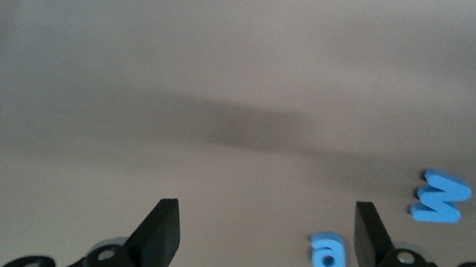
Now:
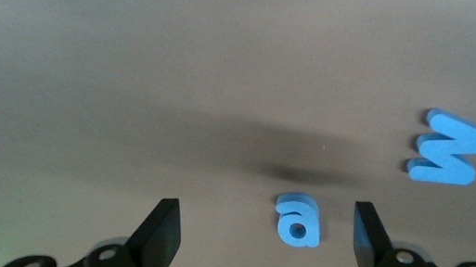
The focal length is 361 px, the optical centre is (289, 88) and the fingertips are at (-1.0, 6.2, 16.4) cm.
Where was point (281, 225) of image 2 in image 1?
[315, 257]
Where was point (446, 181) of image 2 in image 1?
[440, 220]
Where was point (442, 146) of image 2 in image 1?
[436, 195]
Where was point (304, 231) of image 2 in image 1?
[334, 261]
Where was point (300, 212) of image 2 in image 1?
[330, 247]
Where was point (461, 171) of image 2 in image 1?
[450, 213]
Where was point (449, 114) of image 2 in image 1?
[440, 173]
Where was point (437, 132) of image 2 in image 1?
[432, 186]
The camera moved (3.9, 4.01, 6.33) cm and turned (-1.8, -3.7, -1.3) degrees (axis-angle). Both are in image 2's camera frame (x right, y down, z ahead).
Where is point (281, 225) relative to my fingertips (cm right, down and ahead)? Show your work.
In image 1: (315, 257)
Lens distortion: small
Corrected for the turn = (315, 257) rotated by (1.8, 3.7, 1.3) degrees = (334, 245)
Shift in x = 334 - 281 = 53 px
Pixels from centre = 334 - 289 = 45 px
Depth = (focal length × move right - pixels from centre × move ahead) / shift = (361 × 3.9 - 45 × 6.33) / 53 = (1407.9 - 284.85) / 53 = 1123.05 / 53 = 21.2 cm
Right of the camera = (x - centre x) × depth / focal length = (281 - 289) × 21.2 / 361 = -0.5 cm
Down from the camera = (y - centre y) × depth / focal length = (225 - 88) × 21.2 / 361 = 8.0 cm
From the fingertips = (right, down, depth) - fingertips = (-0.5, 8.0, 21.2) - (-1.0, 6.2, 16.4) = (0.5, 1.8, 4.8) cm
Between the fingers? no
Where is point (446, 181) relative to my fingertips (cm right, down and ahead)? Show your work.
In image 1: (440, 220)
Lens distortion: small
Corrected for the turn = (440, 220) rotated by (1.8, 3.7, 1.3) degrees = (463, 215)
Shift in y = 215 - 181 = 34 px
Pixels from centre = 215 - 88 = 127 px
Depth = (focal length × move down - pixels from centre × move ahead) / shift = (361 × 4.01 - 127 × 6.33) / 34 = (1447.61 - 803.91) / 34 = 643.7 / 34 = 18.9 cm
Right of the camera = (x - centre x) × depth / focal length = (446 - 289) × 18.9 / 361 = 8.2 cm
Down from the camera = (y - centre y) × depth / focal length = (181 - 88) × 18.9 / 361 = 4.9 cm
From the fingertips = (right, down, depth) - fingertips = (8.2, 4.9, 18.9) - (-1.0, 6.2, 16.4) = (9.2, -1.3, 2.5) cm
Between the fingers? no
